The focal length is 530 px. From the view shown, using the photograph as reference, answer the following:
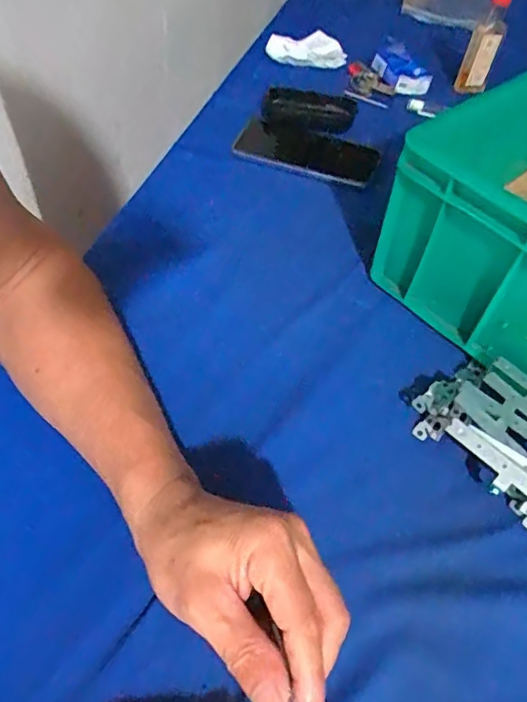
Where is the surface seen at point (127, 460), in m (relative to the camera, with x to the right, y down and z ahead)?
(-0.081, 0.065, 0.315)

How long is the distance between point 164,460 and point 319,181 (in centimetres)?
36.3

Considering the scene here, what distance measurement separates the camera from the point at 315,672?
0.789 ft

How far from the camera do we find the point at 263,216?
0.563m

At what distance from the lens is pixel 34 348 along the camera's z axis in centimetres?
35.8

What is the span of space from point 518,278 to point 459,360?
95 mm

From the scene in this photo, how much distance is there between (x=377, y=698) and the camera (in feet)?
0.967

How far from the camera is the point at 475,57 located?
0.636 m

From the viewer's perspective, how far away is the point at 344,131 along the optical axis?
0.616 metres

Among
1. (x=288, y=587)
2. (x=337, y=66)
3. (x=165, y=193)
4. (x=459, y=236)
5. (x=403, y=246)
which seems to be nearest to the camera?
(x=288, y=587)

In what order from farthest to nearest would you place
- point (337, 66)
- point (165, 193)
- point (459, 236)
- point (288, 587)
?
point (337, 66)
point (165, 193)
point (459, 236)
point (288, 587)

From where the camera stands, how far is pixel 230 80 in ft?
2.170

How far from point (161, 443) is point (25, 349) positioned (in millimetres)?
120

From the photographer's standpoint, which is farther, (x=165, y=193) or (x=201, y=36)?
(x=201, y=36)

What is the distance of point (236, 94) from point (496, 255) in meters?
0.419

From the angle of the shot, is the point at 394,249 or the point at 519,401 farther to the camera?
the point at 394,249

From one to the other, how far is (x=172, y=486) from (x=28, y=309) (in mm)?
163

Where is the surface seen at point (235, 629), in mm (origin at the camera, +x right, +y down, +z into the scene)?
(-13, 131, 248)

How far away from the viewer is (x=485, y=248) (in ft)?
1.258

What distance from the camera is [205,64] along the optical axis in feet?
3.387

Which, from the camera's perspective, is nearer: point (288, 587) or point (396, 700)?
point (288, 587)

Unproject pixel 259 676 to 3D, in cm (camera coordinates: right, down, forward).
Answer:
(-0.2, 14.6, 23.6)

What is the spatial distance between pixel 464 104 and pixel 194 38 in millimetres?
605
